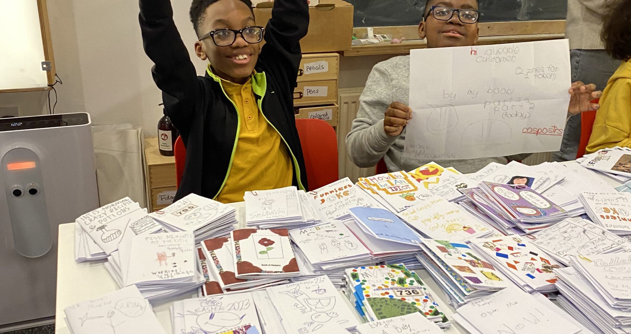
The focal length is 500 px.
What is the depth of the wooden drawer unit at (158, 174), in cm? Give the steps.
Endpoints: (156, 136), (162, 208)
True span ≈ 35.3 cm
Span in the image = √((162 - 156)² + (208 - 136)²) = 72 px
Depth = focal length · true span / span in the image = 500 · 35.3 / 72 = 245.1 cm
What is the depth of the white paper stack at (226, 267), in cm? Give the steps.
Endpoints: (201, 241), (285, 278)
True span ≈ 19.3 cm
Span in the image = √((285 - 201)² + (278 - 241)²) = 92 px
Depth = focal length · true span / span in the image = 500 · 19.3 / 92 = 104.9 cm
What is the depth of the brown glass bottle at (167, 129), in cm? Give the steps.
Endpoints: (164, 107), (167, 156)
True span ≈ 24.1 cm
Span in the image = √((167 - 164)² + (156 - 107)²) = 49 px
Depth = focal length · true span / span in the image = 500 · 24.1 / 49 = 245.9 cm
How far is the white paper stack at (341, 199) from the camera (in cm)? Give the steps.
Endpoints: (307, 193), (384, 208)
True span ≈ 21.7 cm
Span in the image = √((384 - 307)² + (208 - 193)²) = 78 px
Depth = focal length · true span / span in the image = 500 · 21.7 / 78 = 139.1 cm
